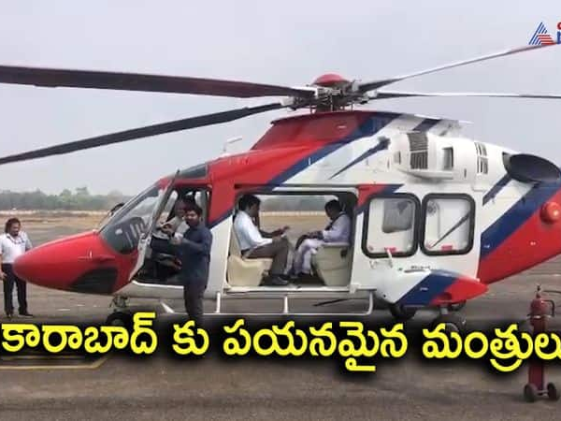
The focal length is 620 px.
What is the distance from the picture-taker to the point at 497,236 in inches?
304

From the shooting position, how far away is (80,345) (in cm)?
741

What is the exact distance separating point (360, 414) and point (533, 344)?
1709 millimetres

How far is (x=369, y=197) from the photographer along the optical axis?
293 inches

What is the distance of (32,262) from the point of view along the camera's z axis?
7.33 m

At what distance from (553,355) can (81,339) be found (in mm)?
5223

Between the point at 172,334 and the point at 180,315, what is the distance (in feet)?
0.90

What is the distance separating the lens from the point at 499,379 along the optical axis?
609 cm

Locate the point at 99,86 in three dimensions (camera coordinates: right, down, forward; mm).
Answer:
(-1830, -1254, 6278)

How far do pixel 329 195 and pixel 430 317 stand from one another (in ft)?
7.68

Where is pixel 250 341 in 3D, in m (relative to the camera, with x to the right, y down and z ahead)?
(-0.35, 1.50, 7.10)

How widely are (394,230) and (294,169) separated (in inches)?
56.3

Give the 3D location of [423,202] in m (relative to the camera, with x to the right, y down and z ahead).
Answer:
(1.74, -0.10, 7.53)

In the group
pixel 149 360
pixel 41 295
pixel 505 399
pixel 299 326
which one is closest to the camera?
pixel 505 399

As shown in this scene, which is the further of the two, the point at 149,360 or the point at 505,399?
the point at 149,360

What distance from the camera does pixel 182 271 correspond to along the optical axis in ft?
22.9

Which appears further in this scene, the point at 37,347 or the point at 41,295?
the point at 41,295

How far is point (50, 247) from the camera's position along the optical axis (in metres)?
7.44

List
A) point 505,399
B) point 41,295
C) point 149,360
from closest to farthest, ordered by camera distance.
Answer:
point 505,399 → point 149,360 → point 41,295

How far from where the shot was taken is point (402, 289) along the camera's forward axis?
7309 millimetres

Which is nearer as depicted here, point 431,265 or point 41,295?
point 431,265

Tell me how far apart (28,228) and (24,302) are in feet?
153

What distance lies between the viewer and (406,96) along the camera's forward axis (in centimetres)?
774
